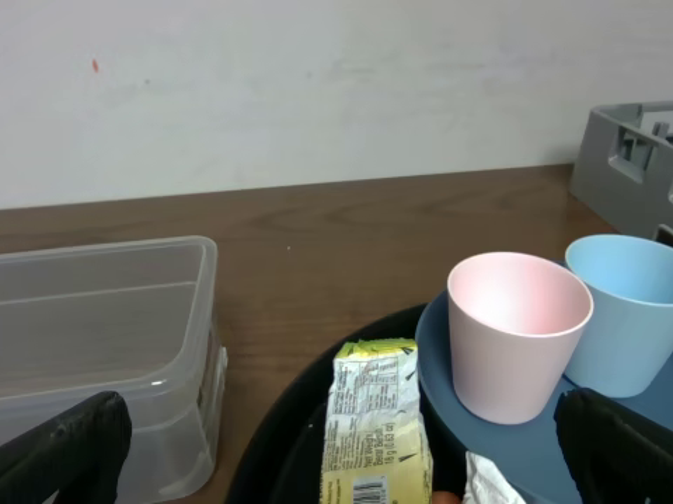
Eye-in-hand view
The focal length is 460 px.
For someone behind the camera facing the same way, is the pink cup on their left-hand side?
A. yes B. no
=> B
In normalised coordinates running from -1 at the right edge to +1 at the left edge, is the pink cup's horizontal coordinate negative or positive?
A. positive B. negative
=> B
